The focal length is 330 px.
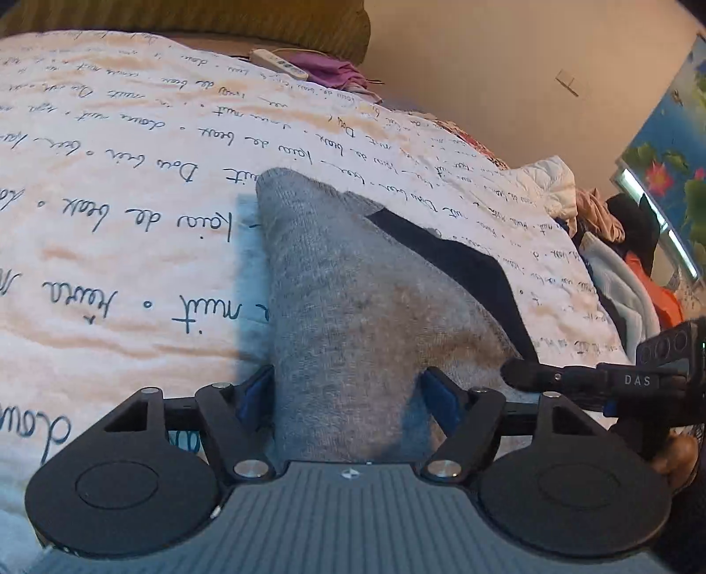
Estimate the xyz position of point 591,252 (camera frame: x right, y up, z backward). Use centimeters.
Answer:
(63.8, 11.9, -68.8)

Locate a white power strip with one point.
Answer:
[278, 64]

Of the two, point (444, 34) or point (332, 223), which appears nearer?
point (332, 223)

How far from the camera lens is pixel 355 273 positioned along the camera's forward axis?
5.70 inches

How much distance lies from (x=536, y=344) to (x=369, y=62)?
6.977 feet

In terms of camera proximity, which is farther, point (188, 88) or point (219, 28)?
point (219, 28)

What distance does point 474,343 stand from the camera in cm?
18.0

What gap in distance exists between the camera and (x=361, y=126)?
0.447 meters

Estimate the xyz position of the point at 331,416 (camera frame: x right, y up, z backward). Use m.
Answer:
(-0.006, -0.041, -0.108)

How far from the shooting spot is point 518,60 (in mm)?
1363

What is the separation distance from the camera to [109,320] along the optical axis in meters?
0.116

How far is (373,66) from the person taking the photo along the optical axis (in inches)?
68.22

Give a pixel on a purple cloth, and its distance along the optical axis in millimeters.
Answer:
(336, 71), 753 millimeters

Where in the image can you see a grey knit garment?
[344, 287]

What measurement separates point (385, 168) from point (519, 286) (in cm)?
22.2

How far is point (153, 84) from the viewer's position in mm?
274

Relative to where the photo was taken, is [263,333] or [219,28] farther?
[219,28]

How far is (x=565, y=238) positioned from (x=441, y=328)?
1.753ft

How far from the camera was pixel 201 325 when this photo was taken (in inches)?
5.57

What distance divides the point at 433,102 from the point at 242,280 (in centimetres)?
201.5

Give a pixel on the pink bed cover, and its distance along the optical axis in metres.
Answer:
[133,199], 0.166 metres
